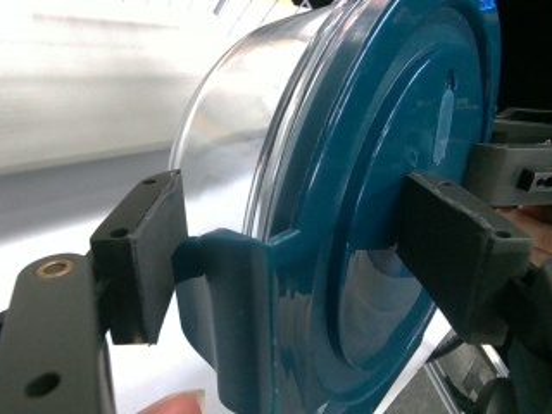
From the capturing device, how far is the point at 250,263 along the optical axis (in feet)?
0.248

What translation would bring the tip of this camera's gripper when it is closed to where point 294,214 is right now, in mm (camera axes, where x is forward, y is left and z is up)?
(-30, 4, 0)

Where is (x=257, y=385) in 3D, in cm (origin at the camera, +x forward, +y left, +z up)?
(8.4, 0.4, -4.0)

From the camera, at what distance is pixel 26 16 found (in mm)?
285

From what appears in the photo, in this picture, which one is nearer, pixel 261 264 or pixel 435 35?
pixel 261 264

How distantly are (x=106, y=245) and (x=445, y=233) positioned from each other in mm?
74

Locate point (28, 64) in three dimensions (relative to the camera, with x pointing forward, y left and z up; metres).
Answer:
(0.269, 0.181, 0.104)

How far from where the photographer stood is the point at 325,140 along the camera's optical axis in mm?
80

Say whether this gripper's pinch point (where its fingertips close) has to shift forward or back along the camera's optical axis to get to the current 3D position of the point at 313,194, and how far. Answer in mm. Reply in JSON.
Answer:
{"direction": "back", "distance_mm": 31}

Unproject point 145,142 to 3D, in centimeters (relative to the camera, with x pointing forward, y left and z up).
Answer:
(30.0, 10.5, 5.2)

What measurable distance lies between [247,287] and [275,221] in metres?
0.016

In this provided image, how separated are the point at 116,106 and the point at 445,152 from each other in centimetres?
25.8

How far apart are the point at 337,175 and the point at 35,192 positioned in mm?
242

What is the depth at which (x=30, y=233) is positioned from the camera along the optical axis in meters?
0.237

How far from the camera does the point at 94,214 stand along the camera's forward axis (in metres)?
0.266

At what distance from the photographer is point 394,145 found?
0.097 metres

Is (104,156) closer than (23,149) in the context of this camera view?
No

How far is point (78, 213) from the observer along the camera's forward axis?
0.260m

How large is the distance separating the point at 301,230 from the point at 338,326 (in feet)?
0.110

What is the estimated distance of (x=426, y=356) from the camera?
41.0cm

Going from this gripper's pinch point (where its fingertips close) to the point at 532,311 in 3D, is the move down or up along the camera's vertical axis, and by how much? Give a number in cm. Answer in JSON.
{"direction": "down", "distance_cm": 1.7}

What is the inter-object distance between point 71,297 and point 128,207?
0.086 ft

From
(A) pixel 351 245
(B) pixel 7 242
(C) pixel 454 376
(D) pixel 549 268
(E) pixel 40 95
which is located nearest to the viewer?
(D) pixel 549 268

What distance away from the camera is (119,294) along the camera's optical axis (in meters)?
0.074

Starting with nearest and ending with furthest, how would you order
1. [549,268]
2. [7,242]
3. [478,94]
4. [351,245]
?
[549,268] < [351,245] < [478,94] < [7,242]

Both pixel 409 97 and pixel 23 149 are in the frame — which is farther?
pixel 23 149

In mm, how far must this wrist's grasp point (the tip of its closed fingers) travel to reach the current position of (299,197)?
31
